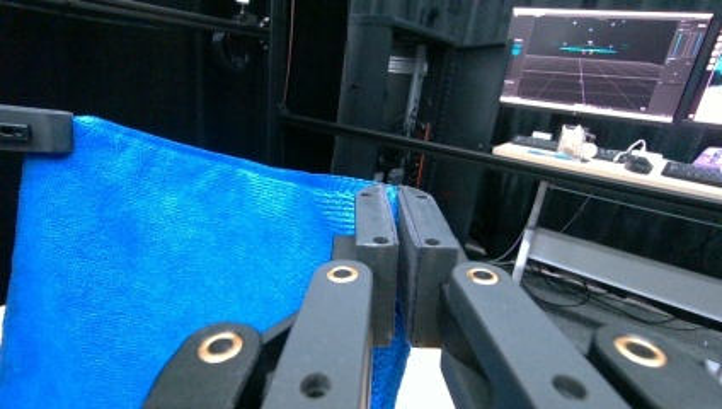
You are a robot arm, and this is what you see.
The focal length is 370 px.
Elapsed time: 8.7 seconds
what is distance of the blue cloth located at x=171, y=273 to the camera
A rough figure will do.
190 millimetres

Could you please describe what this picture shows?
A dark gripper is in front of a blue cloth that is held up, with a desk and a lit monitor in the background.

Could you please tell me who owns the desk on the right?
I can't tell who owns the desk from a photo.

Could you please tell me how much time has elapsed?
8.7 seconds

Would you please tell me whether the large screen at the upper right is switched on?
Yes, it is on.

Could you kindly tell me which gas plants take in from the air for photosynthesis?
Plants take in carbon dioxide for photosynthesis.

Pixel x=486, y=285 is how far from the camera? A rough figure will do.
68 millimetres

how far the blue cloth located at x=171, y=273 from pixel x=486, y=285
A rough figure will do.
173 millimetres

